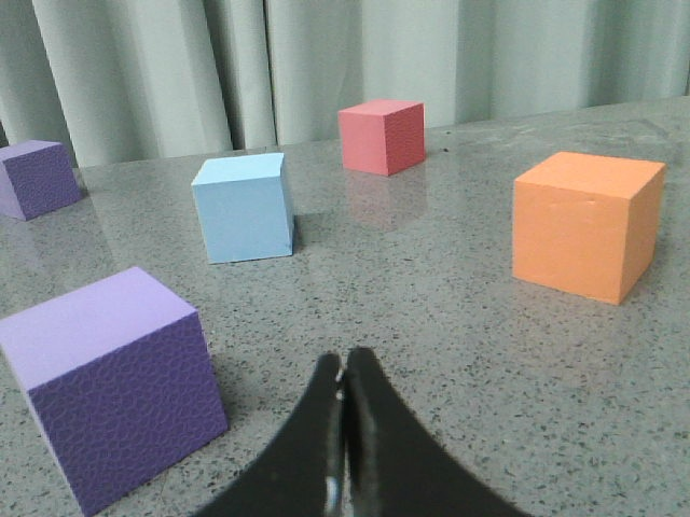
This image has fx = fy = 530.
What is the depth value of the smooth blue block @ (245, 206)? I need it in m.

0.363 m

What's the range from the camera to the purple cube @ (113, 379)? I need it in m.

0.189 m

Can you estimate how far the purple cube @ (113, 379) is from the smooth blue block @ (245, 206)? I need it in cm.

19.1 cm

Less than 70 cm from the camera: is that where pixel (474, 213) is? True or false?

True

